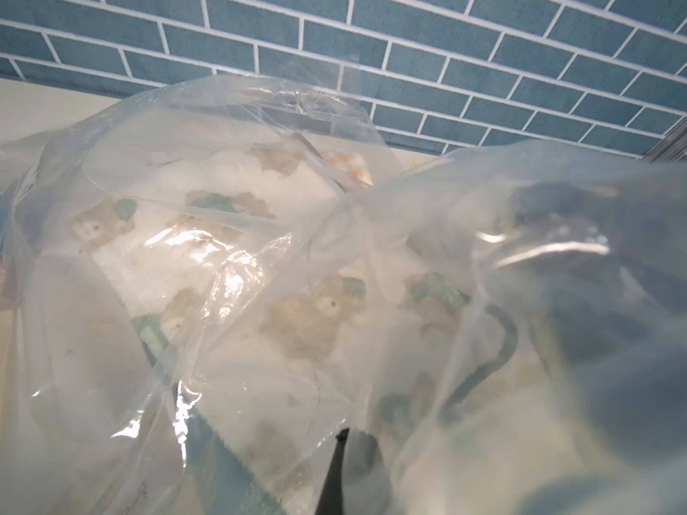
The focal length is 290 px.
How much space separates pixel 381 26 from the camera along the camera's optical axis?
0.389 m

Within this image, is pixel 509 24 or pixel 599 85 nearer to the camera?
pixel 509 24

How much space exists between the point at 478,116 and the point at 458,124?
0.106ft

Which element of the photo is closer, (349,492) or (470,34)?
(349,492)

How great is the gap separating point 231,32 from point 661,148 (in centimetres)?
75.8

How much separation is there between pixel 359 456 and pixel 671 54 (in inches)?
26.07

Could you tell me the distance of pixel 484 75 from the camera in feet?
1.426

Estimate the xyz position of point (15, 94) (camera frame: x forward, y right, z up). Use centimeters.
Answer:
(41.6, -43.5, 20.3)

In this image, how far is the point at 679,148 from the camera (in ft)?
1.659

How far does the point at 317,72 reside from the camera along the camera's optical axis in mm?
432

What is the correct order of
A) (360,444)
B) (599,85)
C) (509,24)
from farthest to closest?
(599,85) → (509,24) → (360,444)

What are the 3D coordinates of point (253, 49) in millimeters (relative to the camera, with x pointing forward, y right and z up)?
(407, -121, 262)

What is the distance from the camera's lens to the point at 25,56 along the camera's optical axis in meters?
0.405

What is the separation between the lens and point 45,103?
0.417 metres

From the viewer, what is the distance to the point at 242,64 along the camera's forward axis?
41.9 cm

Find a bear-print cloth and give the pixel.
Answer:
(300, 312)

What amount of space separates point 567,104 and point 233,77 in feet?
1.729

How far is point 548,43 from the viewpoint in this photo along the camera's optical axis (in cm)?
40.4
